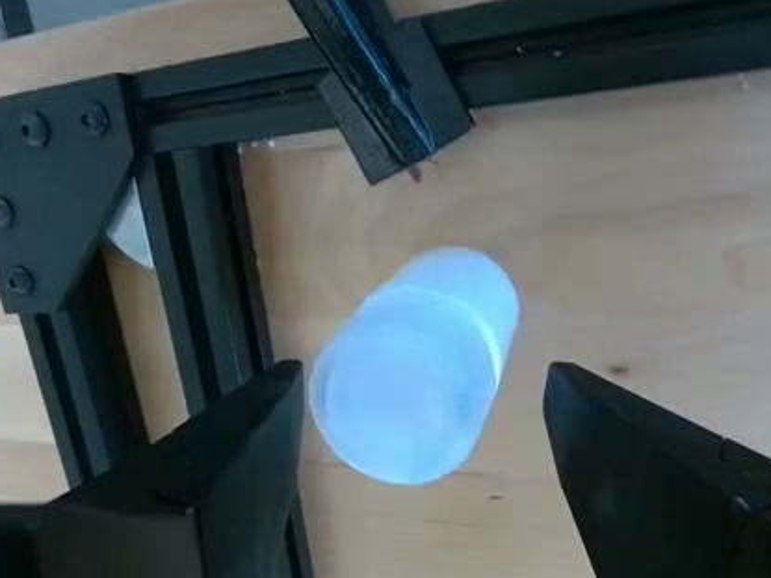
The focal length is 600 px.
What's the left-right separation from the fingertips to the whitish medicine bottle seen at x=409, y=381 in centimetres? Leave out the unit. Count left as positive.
+0.3
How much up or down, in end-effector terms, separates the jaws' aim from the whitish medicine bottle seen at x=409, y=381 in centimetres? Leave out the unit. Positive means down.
-0.4
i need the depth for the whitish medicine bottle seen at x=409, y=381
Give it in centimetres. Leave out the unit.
10.7
